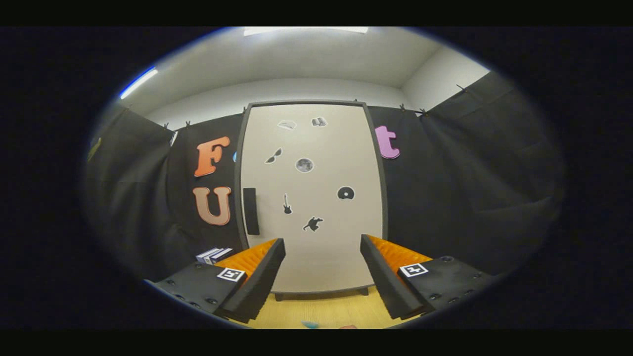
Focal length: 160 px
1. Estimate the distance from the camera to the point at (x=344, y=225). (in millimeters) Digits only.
398
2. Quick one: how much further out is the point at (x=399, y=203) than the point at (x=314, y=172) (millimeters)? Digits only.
586
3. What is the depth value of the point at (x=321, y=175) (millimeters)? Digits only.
416
